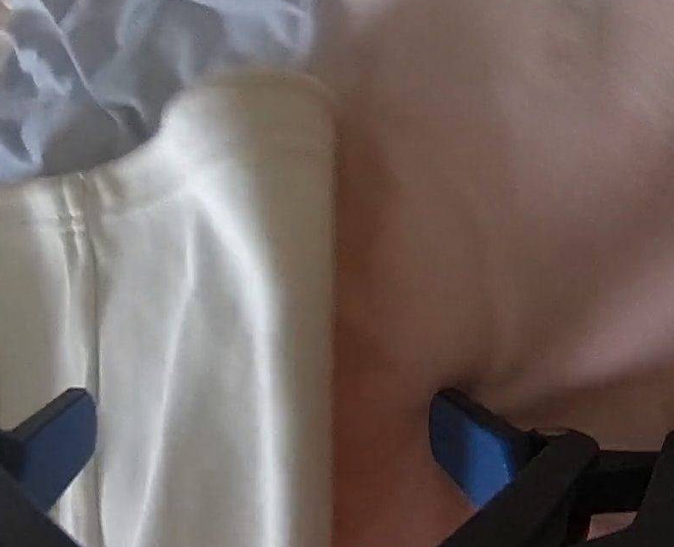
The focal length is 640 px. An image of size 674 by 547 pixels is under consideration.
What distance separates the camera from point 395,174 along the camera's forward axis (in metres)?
0.164

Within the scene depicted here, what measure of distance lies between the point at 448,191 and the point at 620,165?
44mm

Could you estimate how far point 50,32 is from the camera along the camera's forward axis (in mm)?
297

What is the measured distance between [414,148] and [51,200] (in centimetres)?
15.8

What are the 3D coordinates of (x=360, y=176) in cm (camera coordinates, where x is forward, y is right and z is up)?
(17.0, 0.7, 2.6)

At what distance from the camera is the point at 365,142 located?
0.558 feet

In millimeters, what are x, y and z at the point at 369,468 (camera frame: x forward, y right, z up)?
(166, 9, -52)

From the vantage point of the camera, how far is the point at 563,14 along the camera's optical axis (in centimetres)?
13.2

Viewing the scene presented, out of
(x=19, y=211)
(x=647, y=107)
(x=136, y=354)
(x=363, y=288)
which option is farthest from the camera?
(x=19, y=211)

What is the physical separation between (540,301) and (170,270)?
0.387 ft

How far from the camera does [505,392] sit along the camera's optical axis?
0.479 feet

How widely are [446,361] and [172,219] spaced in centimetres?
9.9

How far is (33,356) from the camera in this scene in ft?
0.872

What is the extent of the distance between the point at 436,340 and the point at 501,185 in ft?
0.132

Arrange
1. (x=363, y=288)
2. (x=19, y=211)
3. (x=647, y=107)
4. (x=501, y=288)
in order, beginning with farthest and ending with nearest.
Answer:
(x=19, y=211) → (x=363, y=288) → (x=501, y=288) → (x=647, y=107)

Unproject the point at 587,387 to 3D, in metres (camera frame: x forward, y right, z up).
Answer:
(0.132, 0.056, -0.025)

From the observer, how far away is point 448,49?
153 mm

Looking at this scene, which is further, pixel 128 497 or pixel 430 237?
pixel 128 497

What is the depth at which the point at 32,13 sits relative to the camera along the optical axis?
0.313 meters

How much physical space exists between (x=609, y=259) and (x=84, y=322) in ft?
0.633

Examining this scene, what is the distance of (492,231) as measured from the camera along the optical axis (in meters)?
0.146

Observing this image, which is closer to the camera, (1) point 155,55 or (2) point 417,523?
(2) point 417,523
